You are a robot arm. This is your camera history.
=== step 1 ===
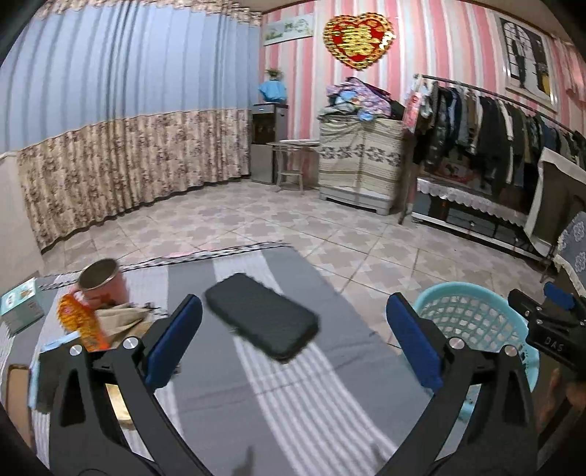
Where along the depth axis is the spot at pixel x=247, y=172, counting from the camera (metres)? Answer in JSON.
{"estimate_m": 2.98}

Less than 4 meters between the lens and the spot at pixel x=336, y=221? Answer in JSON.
{"estimate": true}

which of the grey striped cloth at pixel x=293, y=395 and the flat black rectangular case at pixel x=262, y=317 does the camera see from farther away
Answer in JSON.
{"estimate": "flat black rectangular case"}

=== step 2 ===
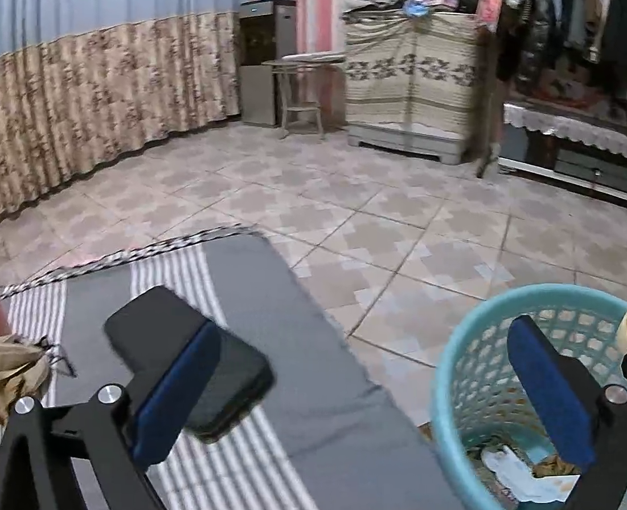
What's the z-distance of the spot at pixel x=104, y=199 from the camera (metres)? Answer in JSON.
{"estimate_m": 1.71}

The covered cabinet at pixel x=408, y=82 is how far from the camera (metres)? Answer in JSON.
{"estimate_m": 1.71}

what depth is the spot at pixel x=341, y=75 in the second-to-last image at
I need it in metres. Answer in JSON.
{"estimate_m": 2.05}

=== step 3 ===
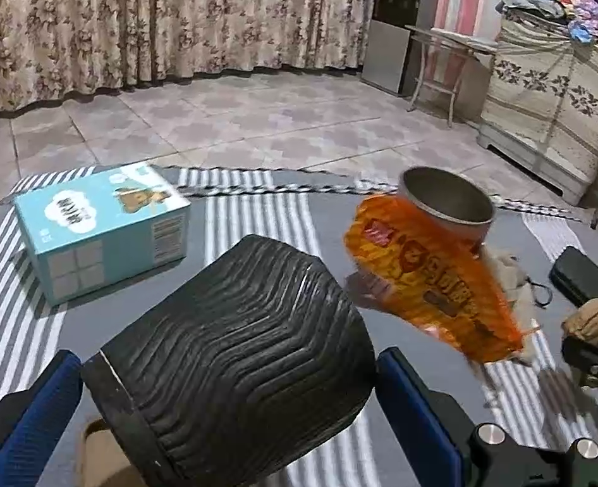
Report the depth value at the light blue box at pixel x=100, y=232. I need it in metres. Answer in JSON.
{"estimate_m": 0.21}

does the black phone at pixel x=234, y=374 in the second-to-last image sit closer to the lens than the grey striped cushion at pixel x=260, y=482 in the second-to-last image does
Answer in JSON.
{"estimate": false}

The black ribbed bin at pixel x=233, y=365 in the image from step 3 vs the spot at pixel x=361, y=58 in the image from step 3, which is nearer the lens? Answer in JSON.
{"estimate": "black ribbed bin at pixel x=233, y=365 in the image from step 3"}

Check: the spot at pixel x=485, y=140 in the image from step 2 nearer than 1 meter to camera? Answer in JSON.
{"estimate": false}

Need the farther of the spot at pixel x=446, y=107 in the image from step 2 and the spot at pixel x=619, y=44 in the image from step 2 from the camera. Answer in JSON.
{"estimate": "spot at pixel x=446, y=107 in the image from step 2"}

